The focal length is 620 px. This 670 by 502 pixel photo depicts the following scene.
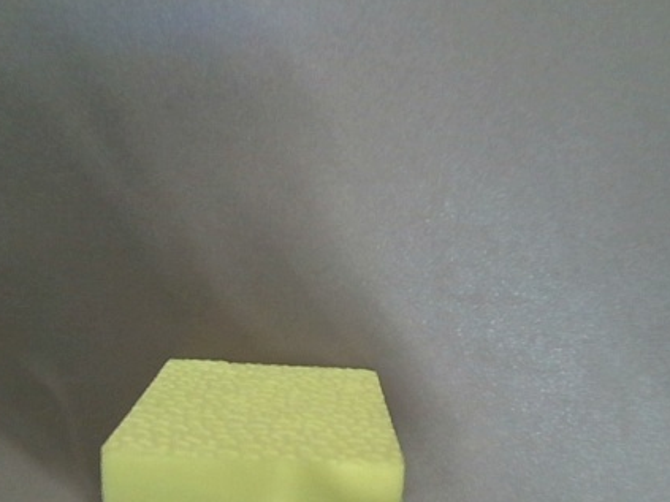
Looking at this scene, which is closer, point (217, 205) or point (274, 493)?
point (274, 493)

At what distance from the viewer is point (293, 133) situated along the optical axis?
6.56 inches

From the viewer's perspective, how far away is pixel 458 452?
17.7 cm

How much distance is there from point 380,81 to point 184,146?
0.180 ft

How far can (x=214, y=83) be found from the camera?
0.540 ft

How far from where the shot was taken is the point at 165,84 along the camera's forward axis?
0.16m

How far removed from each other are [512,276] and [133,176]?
10.8cm

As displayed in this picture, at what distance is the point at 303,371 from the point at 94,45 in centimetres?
10.3

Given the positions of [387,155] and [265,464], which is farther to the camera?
[387,155]

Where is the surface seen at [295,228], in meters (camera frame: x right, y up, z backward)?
(-0.011, 0.006, -0.169)

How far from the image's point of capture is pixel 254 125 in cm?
16.6

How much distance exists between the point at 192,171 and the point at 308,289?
4.5cm

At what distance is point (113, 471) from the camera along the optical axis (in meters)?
0.11

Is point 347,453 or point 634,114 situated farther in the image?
point 634,114

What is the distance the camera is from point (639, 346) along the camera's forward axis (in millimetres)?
176

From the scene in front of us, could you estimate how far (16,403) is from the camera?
0.558 feet

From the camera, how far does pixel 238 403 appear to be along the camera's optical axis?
0.14 meters

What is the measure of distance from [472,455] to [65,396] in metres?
0.12

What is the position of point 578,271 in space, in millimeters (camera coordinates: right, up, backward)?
(68, -6, -174)

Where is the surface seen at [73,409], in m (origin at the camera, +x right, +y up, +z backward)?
(-0.076, -0.046, -0.171)

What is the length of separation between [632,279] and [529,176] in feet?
0.14
